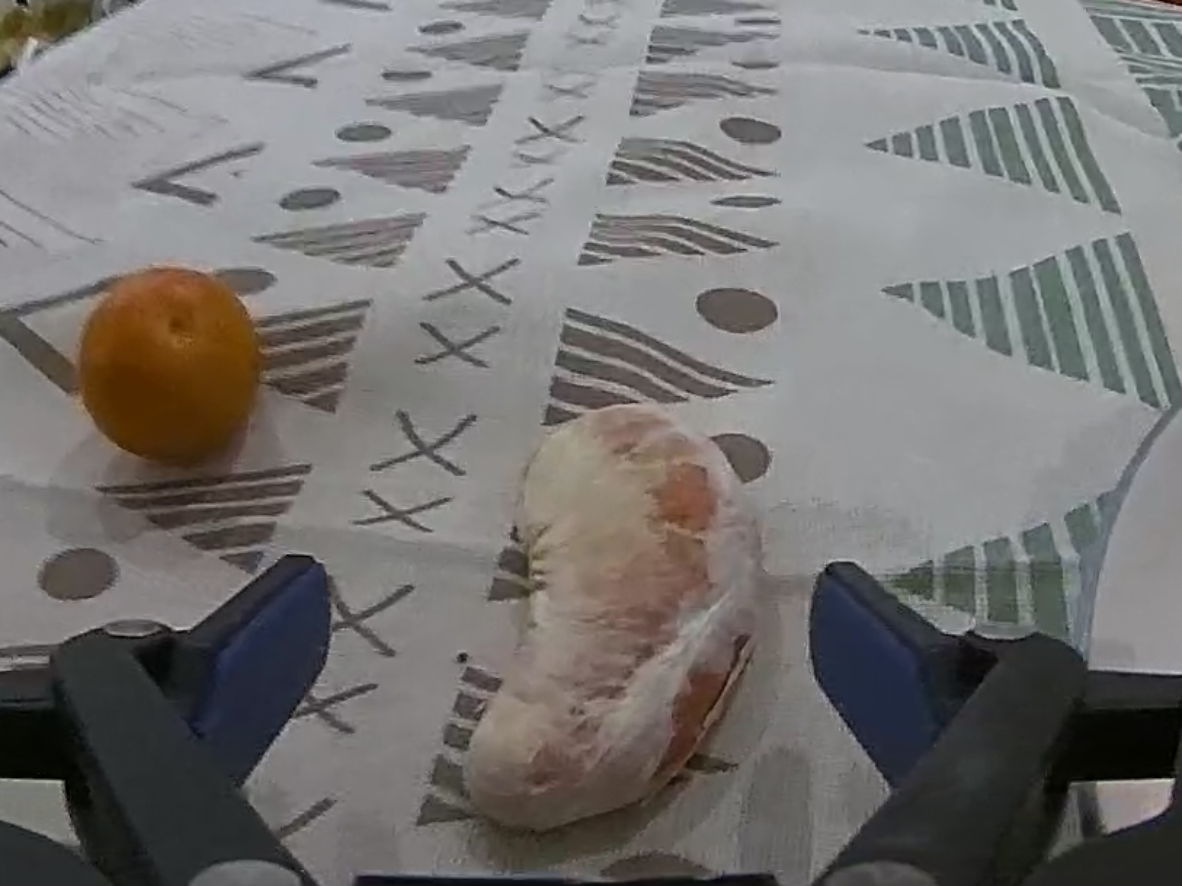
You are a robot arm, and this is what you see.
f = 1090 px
Prompt: Is pulling the orange located at (169, 358) to the right in the photo a way to move it away from the peeled segment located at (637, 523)?
Response: No

Prompt: Swiping on a touchscreen showing this image from the peeled segment straight over to the orange located at (169, 358), would the swipe go right or left?
Response: Left

